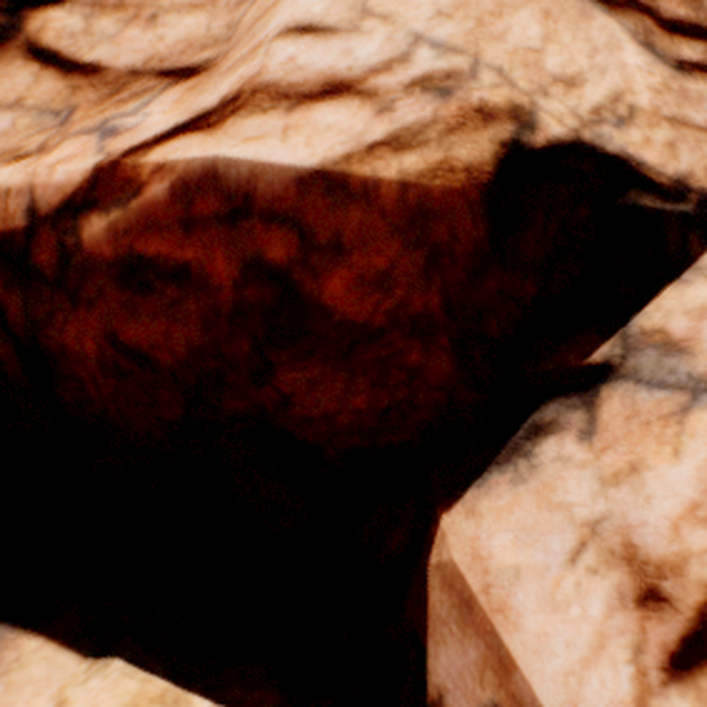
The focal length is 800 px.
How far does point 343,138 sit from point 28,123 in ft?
8.58

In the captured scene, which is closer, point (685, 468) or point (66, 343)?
point (685, 468)

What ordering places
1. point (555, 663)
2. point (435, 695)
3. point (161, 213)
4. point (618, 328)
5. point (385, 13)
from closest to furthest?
point (555, 663) → point (435, 695) → point (618, 328) → point (161, 213) → point (385, 13)

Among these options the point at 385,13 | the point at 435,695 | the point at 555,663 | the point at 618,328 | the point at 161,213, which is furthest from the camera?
the point at 385,13

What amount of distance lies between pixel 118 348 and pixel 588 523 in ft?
9.52

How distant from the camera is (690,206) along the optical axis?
14.0 feet

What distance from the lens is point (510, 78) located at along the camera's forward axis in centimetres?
457

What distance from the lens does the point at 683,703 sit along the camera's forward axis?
2.83 metres

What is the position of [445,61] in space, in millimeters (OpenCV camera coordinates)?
(554, -1660, 4599)

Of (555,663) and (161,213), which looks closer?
(555,663)

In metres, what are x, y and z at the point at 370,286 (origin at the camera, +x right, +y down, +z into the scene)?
(0.11, -0.34, 4.18)

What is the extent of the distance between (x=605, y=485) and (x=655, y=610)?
640mm

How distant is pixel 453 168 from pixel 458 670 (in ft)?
8.14

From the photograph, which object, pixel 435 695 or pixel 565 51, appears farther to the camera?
pixel 565 51

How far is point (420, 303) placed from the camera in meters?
4.19

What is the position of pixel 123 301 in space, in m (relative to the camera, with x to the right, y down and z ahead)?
(-1.27, -0.29, 4.77)

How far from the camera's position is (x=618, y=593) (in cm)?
323

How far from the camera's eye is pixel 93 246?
4.84 meters

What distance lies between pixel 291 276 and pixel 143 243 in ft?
3.09

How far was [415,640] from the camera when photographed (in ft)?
13.4

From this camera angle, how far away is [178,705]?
4290 mm

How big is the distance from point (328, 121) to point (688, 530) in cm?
279

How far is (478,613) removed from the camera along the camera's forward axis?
11.8ft
